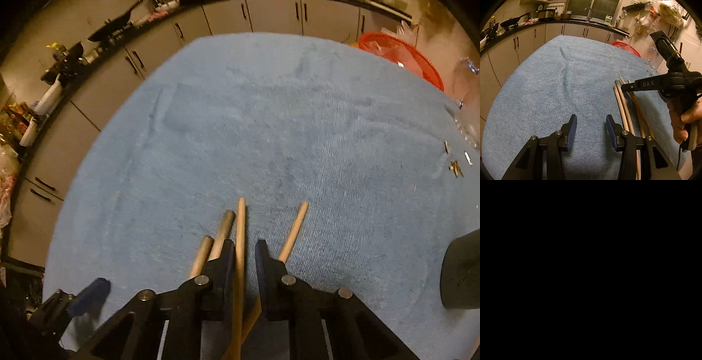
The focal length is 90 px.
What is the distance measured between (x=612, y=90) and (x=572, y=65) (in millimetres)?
123

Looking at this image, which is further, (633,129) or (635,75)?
(635,75)

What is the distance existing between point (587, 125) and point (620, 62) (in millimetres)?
286

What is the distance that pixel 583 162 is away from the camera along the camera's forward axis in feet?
0.287

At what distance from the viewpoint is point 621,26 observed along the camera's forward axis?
126.7 cm

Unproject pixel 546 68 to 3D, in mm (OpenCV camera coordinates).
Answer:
(-108, -64, 182)

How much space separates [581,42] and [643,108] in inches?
15.28

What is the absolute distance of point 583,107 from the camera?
144 mm

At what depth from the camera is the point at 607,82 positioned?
0.665 feet

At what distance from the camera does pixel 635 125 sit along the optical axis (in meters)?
0.146

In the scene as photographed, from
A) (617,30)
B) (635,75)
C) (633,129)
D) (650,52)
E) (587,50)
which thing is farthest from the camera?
(617,30)

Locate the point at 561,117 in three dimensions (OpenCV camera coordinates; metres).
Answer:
(-0.045, 0.034, 0.123)

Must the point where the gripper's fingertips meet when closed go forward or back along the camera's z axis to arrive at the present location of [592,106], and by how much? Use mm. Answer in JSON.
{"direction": "forward", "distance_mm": 20}

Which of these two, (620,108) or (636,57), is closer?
(620,108)

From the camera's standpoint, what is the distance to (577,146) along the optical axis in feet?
0.333

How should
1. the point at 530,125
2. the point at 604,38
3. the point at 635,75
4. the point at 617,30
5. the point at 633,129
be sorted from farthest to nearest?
the point at 604,38
the point at 617,30
the point at 635,75
the point at 633,129
the point at 530,125

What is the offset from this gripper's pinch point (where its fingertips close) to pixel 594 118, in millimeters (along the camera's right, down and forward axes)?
(7, 4, 5)

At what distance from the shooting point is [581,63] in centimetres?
23.1

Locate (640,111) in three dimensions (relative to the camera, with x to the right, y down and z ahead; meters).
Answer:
(0.108, 0.035, 0.161)

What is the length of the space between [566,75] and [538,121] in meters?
0.114

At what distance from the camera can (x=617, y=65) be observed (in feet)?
0.930

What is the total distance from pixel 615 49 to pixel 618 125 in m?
0.459

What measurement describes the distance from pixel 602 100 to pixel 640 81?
0.081 meters

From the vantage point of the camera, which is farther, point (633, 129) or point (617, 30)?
point (617, 30)

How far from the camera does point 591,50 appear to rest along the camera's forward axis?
1.026 ft

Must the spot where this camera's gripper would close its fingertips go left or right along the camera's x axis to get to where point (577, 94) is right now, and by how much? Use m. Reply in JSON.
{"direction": "left", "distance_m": 0.025}

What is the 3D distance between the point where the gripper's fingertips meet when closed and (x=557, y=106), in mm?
56
